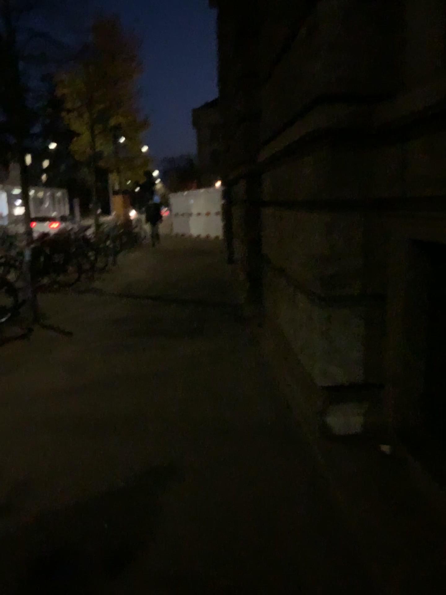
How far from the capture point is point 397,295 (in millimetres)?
2551

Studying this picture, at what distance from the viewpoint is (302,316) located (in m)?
3.00

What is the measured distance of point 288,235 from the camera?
318 centimetres

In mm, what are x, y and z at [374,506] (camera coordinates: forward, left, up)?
(2127, -649, -920)

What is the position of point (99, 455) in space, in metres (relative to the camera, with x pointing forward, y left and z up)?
(2.76, 0.68, -0.91)

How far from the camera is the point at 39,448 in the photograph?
290 centimetres

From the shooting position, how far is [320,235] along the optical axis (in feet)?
8.84

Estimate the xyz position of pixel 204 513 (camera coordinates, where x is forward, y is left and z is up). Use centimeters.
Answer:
(220, 8, -98)

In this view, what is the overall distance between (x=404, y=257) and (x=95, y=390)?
2.43 meters

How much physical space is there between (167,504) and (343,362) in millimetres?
1176

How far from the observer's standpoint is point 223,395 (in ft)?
11.6

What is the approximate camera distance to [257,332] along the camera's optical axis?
194 inches

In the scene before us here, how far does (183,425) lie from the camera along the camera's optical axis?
3082 mm

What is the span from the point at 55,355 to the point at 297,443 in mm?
2824

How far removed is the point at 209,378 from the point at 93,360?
4.12 feet

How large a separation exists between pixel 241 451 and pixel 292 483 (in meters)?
0.42

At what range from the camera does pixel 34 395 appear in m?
3.74
